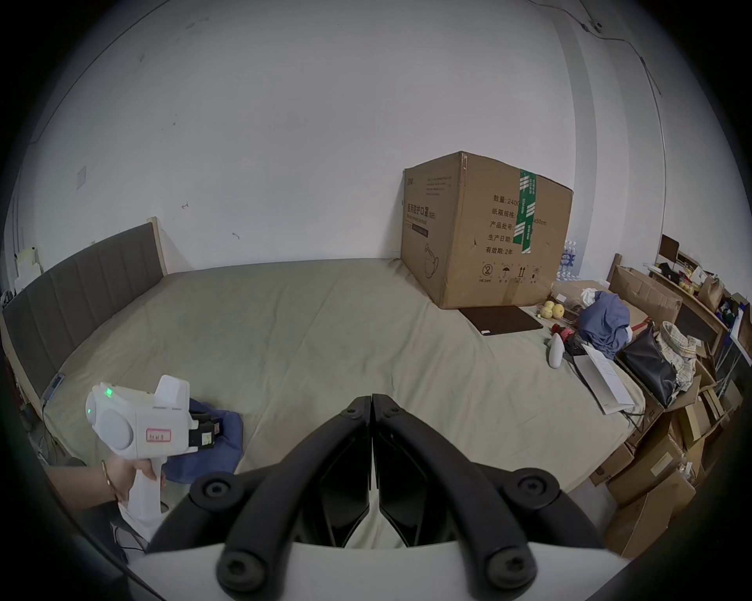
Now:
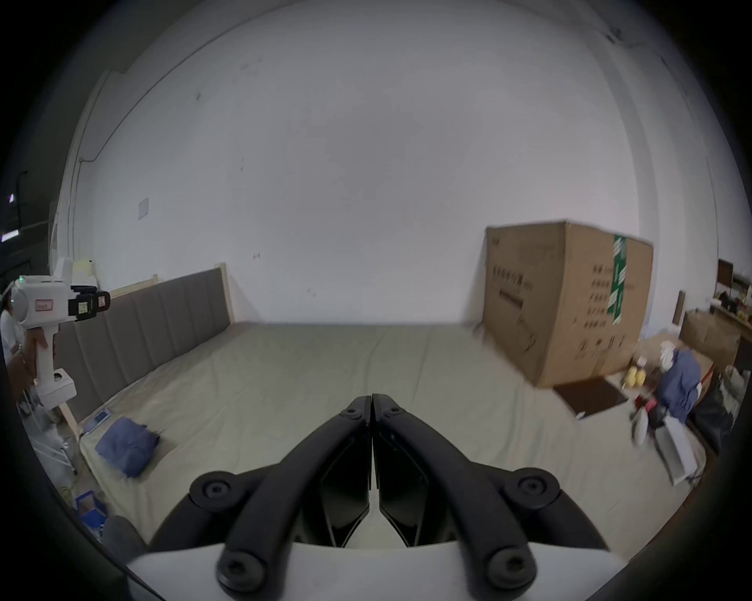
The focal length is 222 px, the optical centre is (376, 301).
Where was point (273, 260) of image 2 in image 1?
[200, 208]
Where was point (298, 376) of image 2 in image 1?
[218, 307]
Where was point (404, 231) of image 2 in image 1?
[322, 171]
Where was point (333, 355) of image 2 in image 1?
[252, 288]
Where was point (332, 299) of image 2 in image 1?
[255, 240]
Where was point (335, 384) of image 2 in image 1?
[249, 309]
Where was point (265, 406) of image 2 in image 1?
[188, 333]
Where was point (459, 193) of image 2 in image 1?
[378, 136]
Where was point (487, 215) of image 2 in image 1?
[406, 157]
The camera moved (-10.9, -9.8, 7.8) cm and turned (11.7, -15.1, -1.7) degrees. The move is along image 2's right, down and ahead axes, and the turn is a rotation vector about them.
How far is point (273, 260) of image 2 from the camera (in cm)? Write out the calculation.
Match in image 1: (200, 208)
Lens distortion: too large to triangulate
Depth by eye ≈ 114.1 cm
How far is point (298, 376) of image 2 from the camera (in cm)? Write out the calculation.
Match in image 1: (218, 307)
Lens distortion: too large to triangulate
Depth by eye ≈ 68.9 cm
